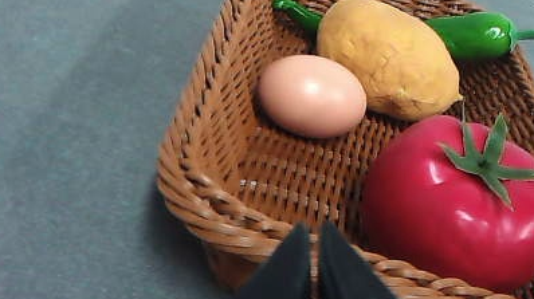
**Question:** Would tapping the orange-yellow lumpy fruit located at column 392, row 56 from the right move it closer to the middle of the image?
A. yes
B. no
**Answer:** A.

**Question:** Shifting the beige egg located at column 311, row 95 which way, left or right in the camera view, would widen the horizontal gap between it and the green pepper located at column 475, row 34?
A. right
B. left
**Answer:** B.

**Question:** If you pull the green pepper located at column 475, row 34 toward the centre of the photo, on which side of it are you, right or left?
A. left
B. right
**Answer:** A.

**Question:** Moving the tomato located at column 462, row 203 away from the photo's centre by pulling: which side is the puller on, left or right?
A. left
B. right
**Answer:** B.

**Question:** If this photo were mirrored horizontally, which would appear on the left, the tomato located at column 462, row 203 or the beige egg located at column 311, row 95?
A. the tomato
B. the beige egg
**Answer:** A.

